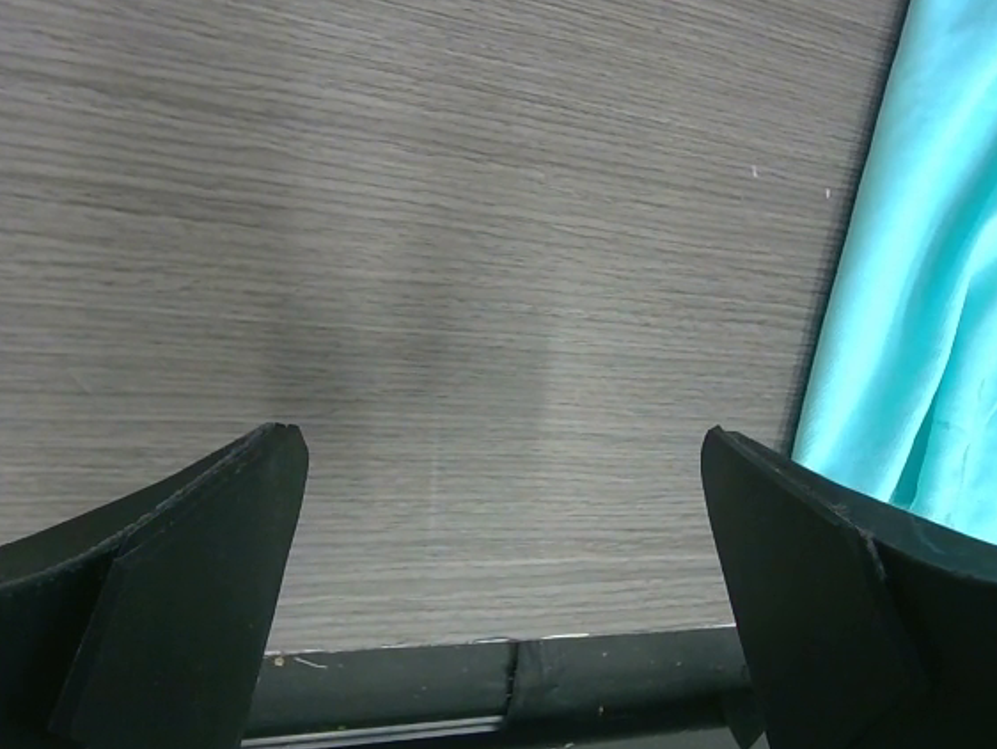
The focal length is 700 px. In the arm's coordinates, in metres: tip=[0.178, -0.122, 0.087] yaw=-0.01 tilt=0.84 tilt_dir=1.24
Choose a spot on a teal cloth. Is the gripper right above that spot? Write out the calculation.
Teal cloth: at (944, 405)
Going straight down, the gripper lands at: (422, 401)
Error right in the picture ≈ 0.208 m
Error up in the picture ≈ -0.009 m
Picture right, in the arm's axes = (cos(yaw), sin(yaw)) = (cos(-0.01), sin(-0.01)) = (1.000, -0.010)
Picture up, in the arm's axes = (-sin(yaw), cos(yaw)) = (0.010, 1.000)
Move = error right × picture right + error up × picture up = 0.208 × (1.000, -0.010) + (-0.009) × (0.010, 1.000) = (0.208, -0.011) m
Target = tip + move = (0.178, -0.122) + (0.208, -0.011) = (0.386, -0.133) m
Length of the move = √(0.208² + (-0.011)²) = 0.208 m
Lined up (within 0.02 m)? 0.208 ≥ 0.02, so no
